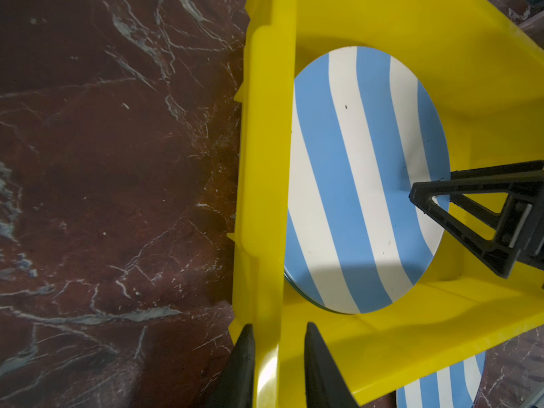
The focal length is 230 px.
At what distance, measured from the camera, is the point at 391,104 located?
19.7 cm

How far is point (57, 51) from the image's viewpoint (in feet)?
0.472

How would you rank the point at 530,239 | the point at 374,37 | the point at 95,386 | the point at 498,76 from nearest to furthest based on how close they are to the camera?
the point at 530,239, the point at 95,386, the point at 374,37, the point at 498,76

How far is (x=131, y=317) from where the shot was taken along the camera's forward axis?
16.3 centimetres

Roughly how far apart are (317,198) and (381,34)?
0.136 meters

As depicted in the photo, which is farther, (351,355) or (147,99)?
(147,99)

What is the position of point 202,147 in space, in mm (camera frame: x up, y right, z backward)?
(41, -53, -179)

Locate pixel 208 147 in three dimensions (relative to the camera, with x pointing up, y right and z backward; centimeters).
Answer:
(4.1, -4.9, -18.1)

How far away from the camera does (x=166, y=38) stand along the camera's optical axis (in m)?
0.167

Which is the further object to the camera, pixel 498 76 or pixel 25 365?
pixel 498 76

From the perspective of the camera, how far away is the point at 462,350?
0.157 metres

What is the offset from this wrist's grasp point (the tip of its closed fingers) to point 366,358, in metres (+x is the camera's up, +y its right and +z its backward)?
(-0.039, 0.057, -0.046)

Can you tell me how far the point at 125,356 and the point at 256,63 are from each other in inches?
7.57

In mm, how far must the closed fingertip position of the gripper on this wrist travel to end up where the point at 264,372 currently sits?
17

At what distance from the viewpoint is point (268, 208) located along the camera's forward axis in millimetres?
95

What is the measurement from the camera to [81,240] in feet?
0.496

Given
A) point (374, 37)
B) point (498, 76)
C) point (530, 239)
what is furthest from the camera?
point (498, 76)

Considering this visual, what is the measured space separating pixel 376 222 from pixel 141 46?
0.218m

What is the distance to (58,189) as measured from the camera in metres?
0.146

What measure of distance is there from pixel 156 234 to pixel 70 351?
0.272 ft

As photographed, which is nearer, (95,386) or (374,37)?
(95,386)

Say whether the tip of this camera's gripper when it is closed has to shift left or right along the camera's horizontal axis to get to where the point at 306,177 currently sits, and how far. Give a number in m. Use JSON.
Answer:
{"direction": "right", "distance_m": 0.023}

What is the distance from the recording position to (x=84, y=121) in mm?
150

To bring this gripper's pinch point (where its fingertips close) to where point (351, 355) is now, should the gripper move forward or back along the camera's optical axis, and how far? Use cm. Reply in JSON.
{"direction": "forward", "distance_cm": 4.8}

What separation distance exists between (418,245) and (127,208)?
0.809 feet

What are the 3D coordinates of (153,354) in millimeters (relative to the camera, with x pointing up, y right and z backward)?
(-102, -86, -169)

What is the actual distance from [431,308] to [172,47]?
11.86 inches
